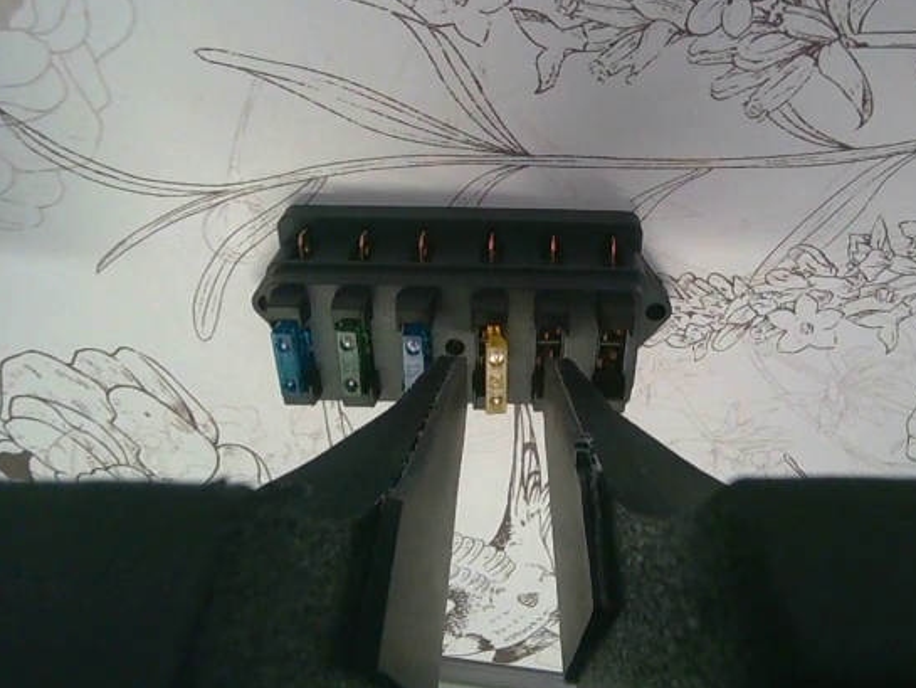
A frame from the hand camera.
What's the spacing between the jaw tips and the yellow fuse seen at (496,352)?
Answer: 0.5 inches.
